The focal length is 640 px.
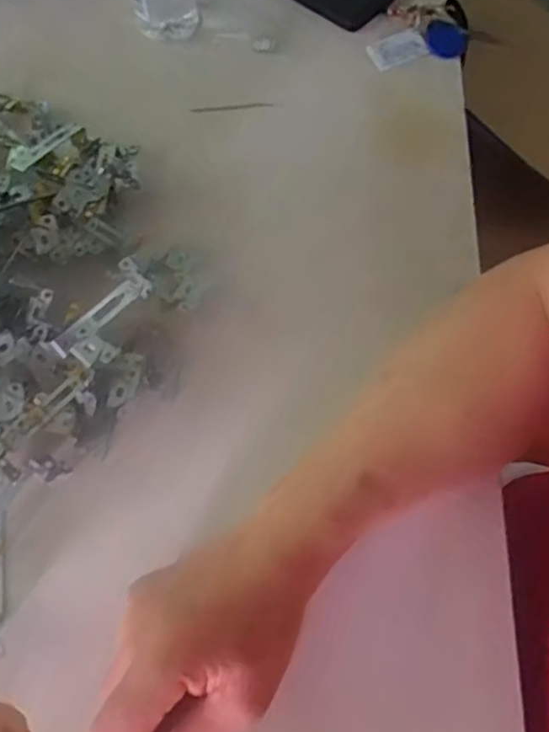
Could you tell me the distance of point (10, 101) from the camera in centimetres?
53.6

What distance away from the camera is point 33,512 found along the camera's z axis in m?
0.415

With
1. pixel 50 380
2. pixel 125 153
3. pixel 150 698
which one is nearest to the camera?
pixel 150 698

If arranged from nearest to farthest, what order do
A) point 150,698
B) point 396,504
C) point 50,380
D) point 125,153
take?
point 150,698 < point 396,504 < point 50,380 < point 125,153

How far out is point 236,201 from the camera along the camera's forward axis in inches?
21.63

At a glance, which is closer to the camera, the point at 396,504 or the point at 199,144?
the point at 396,504

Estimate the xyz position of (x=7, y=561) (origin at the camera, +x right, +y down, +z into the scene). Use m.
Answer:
(-0.167, 0.121, 0.404)

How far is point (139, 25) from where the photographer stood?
561 mm

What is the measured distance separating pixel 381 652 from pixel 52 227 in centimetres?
36.4

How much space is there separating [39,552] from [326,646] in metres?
0.195

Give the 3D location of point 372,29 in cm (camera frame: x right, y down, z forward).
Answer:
(9.0, -30.9, 57.2)

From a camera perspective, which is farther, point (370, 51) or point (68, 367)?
point (370, 51)

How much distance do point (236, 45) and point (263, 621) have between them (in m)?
0.489

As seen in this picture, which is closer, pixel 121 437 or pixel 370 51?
pixel 121 437

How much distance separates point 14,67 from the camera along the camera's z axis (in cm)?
54.5

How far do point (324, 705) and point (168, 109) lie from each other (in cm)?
47.1

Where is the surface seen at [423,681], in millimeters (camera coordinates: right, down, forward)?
(94, 200, 423)

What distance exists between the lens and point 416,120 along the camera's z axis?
1.727 feet

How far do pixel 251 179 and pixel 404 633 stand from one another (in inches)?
14.12

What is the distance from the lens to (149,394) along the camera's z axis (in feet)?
1.443

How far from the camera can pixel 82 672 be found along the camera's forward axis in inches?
15.31

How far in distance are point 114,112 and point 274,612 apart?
44.4 cm

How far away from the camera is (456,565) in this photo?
425 millimetres
